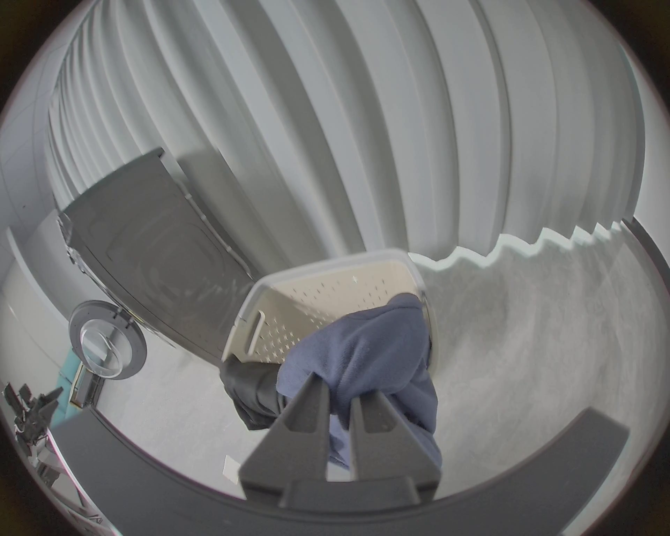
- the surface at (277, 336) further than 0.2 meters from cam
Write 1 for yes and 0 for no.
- 1
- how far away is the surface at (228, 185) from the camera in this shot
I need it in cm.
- 64.8 centimeters
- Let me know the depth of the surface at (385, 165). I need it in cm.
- 51.4 centimeters
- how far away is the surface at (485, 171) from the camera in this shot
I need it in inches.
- 16.8 inches
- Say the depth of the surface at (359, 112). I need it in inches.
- 15.7 inches
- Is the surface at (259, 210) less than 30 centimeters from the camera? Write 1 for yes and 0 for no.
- 0
